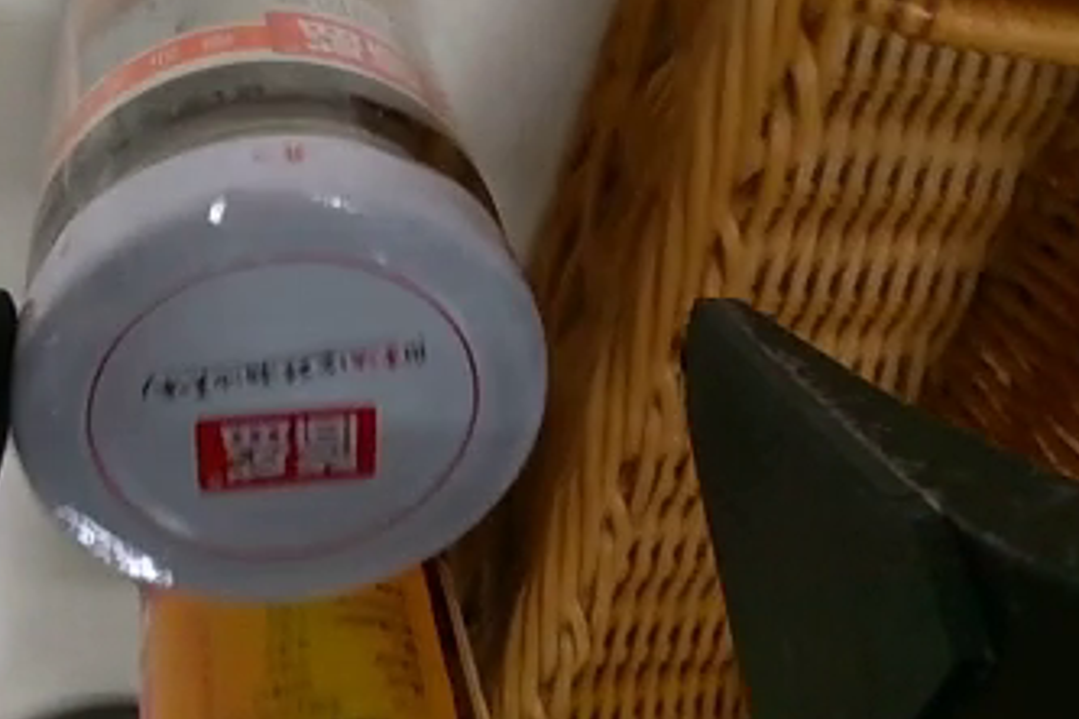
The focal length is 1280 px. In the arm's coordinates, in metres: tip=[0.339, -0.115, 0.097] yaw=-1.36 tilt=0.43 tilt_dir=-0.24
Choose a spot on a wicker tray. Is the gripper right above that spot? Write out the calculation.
Wicker tray: at (1009, 30)
Where the gripper would land: (344, 323)
Gap right in the image ~ 0.095 m
Gap up in the image ~ 0.022 m
Image right, in the arm's axes = (cos(yaw), sin(yaw)) = (cos(-1.36), sin(-1.36)) = (0.209, -0.978)
Image up, in the arm's axes = (-sin(yaw), cos(yaw)) = (0.978, 0.209)
Move = gap right * image right + gap up * image up = 0.095 * (0.209, -0.978) + 0.022 * (0.978, 0.209) = (0.041, -0.088) m
New position = tip + move = (0.339, -0.115) + (0.041, -0.088) = (0.380, -0.203) m
Distance to move = sqrt(0.041**2 + (-0.088)**2) = 0.097 m
Lined up (within 0.02 m)? 0.097 >= 0.02, so no
